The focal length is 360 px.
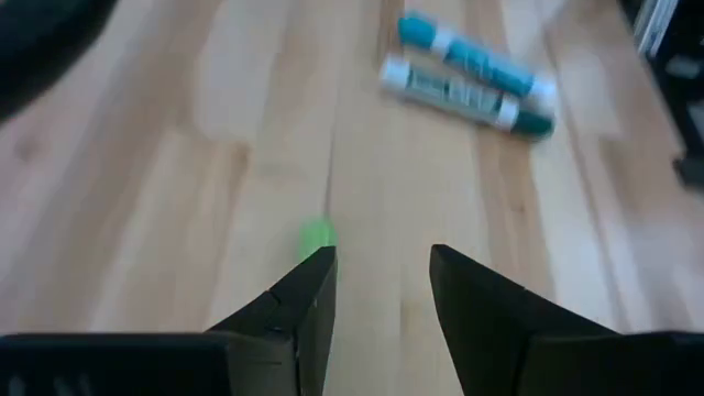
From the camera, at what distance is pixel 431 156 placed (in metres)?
0.221

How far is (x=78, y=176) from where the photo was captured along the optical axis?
0.170 m

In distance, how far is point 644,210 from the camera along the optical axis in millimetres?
240

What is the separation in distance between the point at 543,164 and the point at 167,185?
231 mm

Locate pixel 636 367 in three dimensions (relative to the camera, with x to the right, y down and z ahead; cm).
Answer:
(3.1, 1.9, 3.9)

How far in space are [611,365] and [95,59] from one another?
26.0cm

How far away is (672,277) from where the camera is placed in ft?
0.717

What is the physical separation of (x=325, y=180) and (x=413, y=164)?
0.056 metres

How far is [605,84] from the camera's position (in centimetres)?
29.8

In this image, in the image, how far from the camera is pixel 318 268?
0.285 ft

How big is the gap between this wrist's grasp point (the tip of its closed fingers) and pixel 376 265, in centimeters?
7.3

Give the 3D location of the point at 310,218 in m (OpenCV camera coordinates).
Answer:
(-0.023, 0.009, 0.185)

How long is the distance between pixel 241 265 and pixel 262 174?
51mm

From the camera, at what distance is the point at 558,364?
0.169 feet

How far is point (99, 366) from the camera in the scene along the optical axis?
0.117 feet

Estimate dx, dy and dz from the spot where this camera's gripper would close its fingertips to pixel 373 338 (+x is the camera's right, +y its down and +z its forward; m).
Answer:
(-0.001, 0.044, 0.055)

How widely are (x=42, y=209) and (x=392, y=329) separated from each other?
0.555ft

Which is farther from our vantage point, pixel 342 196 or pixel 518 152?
pixel 518 152

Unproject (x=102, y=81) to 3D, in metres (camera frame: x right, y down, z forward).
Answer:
(-0.140, -0.066, 0.196)

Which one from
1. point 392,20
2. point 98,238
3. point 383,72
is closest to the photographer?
point 98,238

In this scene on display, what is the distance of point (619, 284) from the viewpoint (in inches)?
8.19

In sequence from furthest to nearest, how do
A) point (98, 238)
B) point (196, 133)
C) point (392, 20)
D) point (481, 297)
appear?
point (392, 20) → point (196, 133) → point (98, 238) → point (481, 297)

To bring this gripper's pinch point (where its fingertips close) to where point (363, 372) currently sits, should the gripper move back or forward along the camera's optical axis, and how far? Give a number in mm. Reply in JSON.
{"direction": "forward", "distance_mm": 48}

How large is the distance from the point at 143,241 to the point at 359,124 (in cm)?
13.3

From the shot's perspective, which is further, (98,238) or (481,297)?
(98,238)

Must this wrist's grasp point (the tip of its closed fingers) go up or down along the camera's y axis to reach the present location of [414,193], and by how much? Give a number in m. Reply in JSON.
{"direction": "up", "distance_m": 0.024}

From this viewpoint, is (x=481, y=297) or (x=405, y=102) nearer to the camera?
(x=481, y=297)
